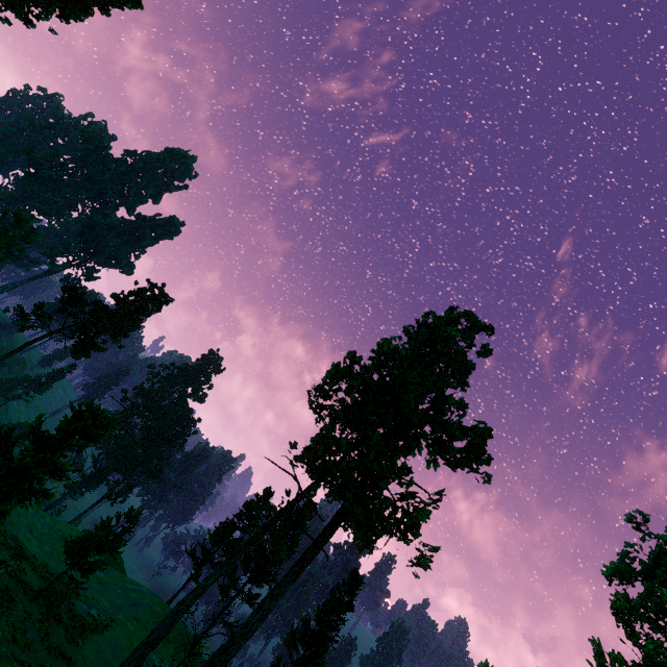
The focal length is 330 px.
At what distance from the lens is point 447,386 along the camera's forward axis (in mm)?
25578

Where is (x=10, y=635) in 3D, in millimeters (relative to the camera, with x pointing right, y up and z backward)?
(-14394, -13464, -14883)

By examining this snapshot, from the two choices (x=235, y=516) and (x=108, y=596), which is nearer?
(x=108, y=596)

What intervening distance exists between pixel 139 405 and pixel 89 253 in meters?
38.8

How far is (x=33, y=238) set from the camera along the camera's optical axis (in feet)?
201

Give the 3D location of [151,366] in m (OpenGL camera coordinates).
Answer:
(-39.81, -7.19, -73.00)

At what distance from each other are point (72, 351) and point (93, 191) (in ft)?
189

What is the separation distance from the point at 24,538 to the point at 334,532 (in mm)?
27782

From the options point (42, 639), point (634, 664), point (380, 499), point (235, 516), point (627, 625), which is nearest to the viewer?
point (634, 664)

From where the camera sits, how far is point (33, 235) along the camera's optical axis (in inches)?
2397

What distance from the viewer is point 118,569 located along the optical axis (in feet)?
143

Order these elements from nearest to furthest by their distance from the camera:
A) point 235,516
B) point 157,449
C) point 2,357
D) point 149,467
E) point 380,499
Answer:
point 380,499 → point 2,357 → point 235,516 → point 149,467 → point 157,449

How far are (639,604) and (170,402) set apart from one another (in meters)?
74.6

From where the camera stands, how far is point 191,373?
238 feet

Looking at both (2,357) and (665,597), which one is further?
(2,357)

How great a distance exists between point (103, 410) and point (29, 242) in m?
68.2

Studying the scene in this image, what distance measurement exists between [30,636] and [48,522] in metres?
28.4

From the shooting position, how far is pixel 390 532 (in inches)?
852

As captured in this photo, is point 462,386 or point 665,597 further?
point 462,386

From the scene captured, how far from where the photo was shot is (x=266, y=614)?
21031 mm

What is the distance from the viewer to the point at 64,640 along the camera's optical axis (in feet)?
60.5

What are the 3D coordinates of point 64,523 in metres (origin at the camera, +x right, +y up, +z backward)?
(-32.67, -23.06, -40.44)

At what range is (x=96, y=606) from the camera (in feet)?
86.2
